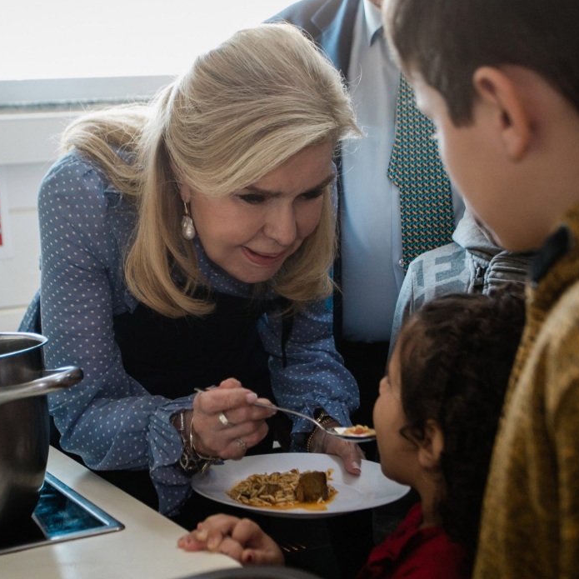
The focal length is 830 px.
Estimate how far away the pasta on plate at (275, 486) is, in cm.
113.2
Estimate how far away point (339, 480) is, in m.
1.209
